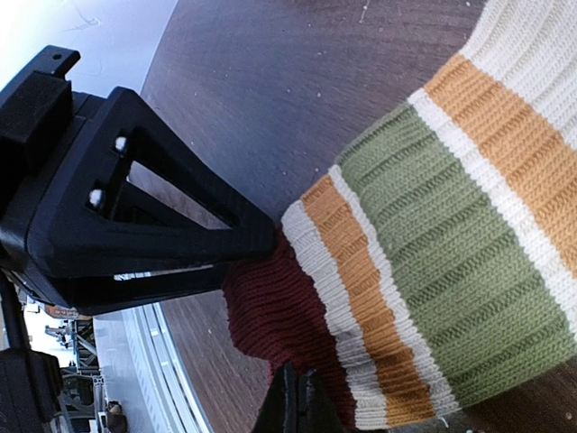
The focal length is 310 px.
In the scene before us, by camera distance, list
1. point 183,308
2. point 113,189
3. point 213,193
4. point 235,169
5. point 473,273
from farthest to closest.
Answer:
point 183,308 > point 235,169 > point 213,193 > point 113,189 > point 473,273

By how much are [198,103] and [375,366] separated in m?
0.221

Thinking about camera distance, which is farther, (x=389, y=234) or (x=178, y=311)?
(x=178, y=311)

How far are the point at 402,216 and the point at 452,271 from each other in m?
0.020

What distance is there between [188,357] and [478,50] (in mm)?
225

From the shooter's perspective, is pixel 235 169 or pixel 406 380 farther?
pixel 235 169

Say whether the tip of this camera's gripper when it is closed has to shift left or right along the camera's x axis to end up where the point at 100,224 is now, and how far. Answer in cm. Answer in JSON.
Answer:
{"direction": "left", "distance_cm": 5.2}

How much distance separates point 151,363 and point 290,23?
295 millimetres

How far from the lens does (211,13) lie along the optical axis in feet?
0.829

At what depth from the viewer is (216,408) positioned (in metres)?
0.154

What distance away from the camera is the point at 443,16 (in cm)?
7.8

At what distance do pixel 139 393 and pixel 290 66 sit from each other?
357 mm

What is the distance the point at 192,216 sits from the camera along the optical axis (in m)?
0.204

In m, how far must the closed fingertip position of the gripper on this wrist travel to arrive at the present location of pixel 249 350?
0.022

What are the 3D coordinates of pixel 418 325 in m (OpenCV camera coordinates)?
(0.031, 0.028, 0.069)

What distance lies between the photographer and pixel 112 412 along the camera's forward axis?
1.140ft

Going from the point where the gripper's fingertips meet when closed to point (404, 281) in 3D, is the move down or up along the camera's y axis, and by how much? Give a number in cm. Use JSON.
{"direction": "up", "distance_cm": 3.7}

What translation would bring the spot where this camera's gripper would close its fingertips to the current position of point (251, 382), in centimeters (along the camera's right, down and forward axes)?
(-2.1, 2.6, 3.9)

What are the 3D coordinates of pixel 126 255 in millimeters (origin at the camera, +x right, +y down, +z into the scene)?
(-46, 11, 75)

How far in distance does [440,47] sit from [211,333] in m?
0.176

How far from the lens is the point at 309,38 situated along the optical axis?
0.129 meters

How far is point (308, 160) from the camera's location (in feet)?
0.393

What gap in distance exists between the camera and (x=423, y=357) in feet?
0.220

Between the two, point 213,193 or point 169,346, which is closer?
point 213,193

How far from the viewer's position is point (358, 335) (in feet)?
0.273

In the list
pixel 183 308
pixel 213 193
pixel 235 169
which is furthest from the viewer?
pixel 183 308

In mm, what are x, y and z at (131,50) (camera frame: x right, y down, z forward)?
(-317, -323, 482)
